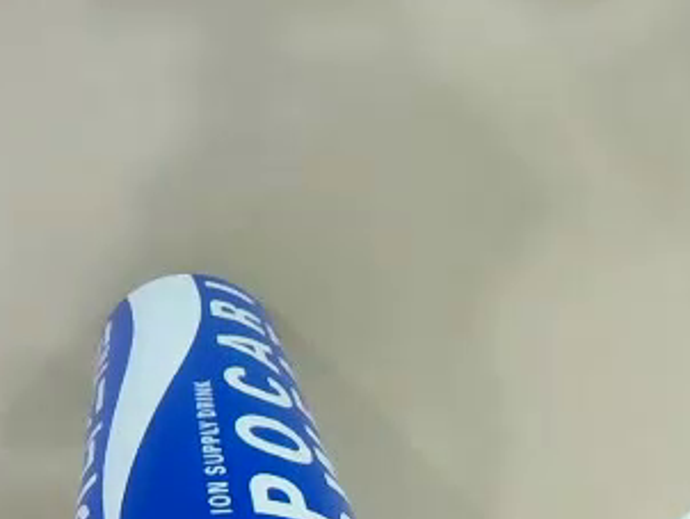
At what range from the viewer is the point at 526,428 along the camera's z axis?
262 millimetres

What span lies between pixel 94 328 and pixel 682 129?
0.633ft

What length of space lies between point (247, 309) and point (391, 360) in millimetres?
63

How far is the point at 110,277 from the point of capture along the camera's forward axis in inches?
8.96

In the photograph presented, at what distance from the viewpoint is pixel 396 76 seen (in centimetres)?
23.2

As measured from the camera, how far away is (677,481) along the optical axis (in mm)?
278

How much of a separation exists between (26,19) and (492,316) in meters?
0.16

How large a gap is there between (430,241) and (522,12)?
7.4 cm

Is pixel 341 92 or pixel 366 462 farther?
pixel 366 462

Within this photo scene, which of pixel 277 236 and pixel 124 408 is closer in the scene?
pixel 124 408

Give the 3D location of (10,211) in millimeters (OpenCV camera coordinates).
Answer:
(-93, -15, 218)

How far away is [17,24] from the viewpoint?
209mm

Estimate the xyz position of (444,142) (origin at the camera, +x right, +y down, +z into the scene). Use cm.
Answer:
(2.9, -3.4, 23.8)

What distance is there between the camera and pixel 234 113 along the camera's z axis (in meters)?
0.23

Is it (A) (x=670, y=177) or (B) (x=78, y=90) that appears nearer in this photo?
(B) (x=78, y=90)

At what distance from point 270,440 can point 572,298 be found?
14.6 centimetres

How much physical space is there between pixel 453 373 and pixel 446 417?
0.01 m

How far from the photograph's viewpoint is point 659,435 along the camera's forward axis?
0.893 feet

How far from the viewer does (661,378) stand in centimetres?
26.8

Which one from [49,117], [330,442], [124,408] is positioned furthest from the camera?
[330,442]

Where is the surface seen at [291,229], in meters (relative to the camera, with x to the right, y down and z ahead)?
(-0.015, -0.009, 0.235)

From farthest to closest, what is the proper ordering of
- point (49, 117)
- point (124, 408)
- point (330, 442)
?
point (330, 442)
point (49, 117)
point (124, 408)

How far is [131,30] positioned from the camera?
0.22m
